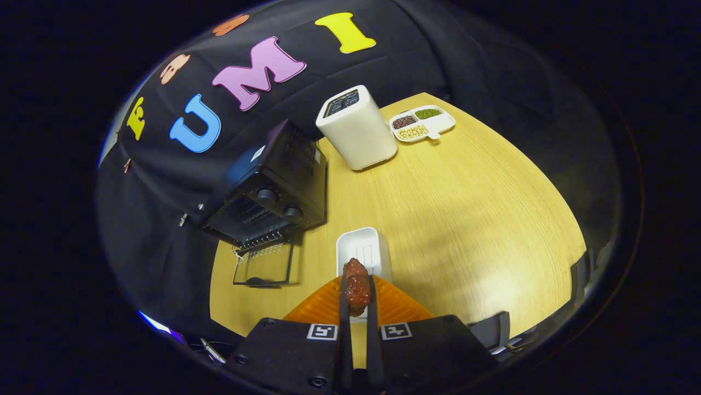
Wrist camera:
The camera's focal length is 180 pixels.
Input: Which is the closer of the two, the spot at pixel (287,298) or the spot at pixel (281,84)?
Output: the spot at pixel (287,298)
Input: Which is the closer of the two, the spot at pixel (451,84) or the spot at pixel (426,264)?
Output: the spot at pixel (426,264)
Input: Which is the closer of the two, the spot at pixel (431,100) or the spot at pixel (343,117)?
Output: the spot at pixel (343,117)
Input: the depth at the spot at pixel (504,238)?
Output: 17.1 cm
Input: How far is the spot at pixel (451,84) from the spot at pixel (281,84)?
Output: 78.2 cm
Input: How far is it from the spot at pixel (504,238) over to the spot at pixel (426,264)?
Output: 11.7 cm
